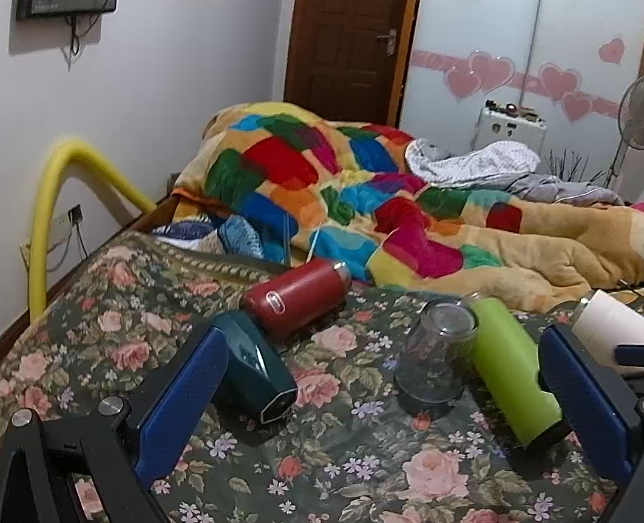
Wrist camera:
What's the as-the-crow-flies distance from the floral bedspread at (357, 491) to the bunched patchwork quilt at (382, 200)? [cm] My estimate is 69.4 cm.
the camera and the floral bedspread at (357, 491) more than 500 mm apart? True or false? false
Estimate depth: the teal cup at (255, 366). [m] 0.295 m.
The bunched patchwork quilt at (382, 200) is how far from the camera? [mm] Approximately 858 mm.
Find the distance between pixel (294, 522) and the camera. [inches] Roughly 9.3 in from the viewpoint.
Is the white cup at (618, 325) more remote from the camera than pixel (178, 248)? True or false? false
